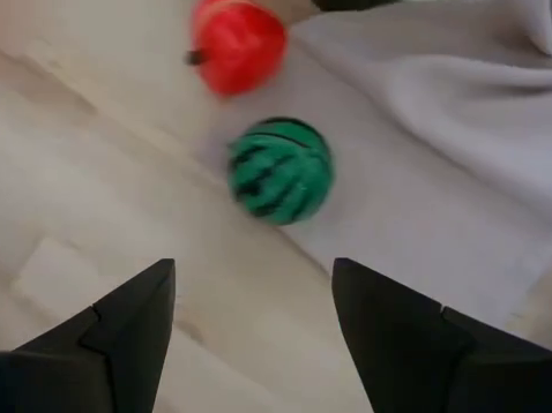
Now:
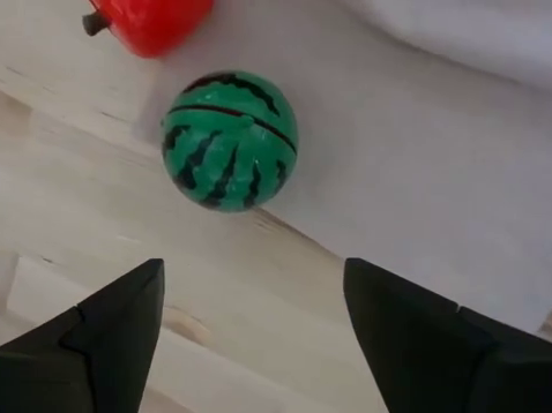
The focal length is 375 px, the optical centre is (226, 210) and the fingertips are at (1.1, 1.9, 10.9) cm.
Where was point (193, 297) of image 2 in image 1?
[198, 299]
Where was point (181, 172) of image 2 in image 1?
[250, 180]
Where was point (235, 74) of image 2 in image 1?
[298, 120]
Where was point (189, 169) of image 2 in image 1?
[260, 178]
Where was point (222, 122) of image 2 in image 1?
[294, 150]
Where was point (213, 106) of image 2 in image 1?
[288, 137]
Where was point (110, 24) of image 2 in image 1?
[206, 61]
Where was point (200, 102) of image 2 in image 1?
[277, 132]
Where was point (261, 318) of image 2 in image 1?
[261, 327]
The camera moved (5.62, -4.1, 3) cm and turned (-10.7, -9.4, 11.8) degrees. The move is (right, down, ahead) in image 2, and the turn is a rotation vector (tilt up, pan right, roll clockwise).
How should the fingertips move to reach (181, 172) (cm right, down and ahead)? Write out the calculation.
Same point in image 1: (250, 180)
Lens distortion: small
With the camera's turn undone = (250, 180) rotated by (10.7, 9.4, -11.8) degrees = (300, 95)
Disparity in x = 300 - 181 = 119 px
Pixels from centre = 300 - 226 = 74 px
Depth = (focal length * move right - pixels from centre * move ahead) / disparity = (375 * 5.62 - 74 * 3) / 119 = (2107.5 - 222) / 119 = 1885.5 / 119 = 15.8 cm
Right of the camera = (x - centre x) * depth / focal length = (181 - 226) * 15.8 / 375 = -1.9 cm
Down from the camera = (y - centre y) * depth / focal length = (172 - 210) * 15.8 / 375 = -1.6 cm
From the fingertips = (right, down, depth) - fingertips = (-1.9, -1.6, 15.8) - (1.1, 1.9, 10.9) = (-3.0, -3.5, 4.9) cm
Would the fingertips close on that exact spot? no
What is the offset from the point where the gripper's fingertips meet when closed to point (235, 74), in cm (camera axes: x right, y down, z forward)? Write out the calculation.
Same point in image 1: (298, 120)
Lens distortion: small
With the camera's turn undone = (298, 120) rotated by (10.7, 9.4, -11.8) degrees = (341, 14)
Disparity in x = 341 - 235 = 106 px
Pixels from centre = 341 - 226 = 115 px
Depth = (focal length * move right - pixels from centre * move ahead) / disparity = (375 * 5.62 - 115 * 3) / 106 = (2107.5 - 345) / 106 = 1762.5 / 106 = 16.6 cm
Right of the camera = (x - centre x) * depth / focal length = (235 - 226) * 16.6 / 375 = 0.4 cm
Down from the camera = (y - centre y) * depth / focal length = (74 - 210) * 16.6 / 375 = -6.0 cm
From the fingertips = (right, down, depth) - fingertips = (0.4, -6.0, 16.6) - (1.1, 1.9, 10.9) = (-0.7, -7.9, 5.7) cm
Would the fingertips close on that exact spot? no
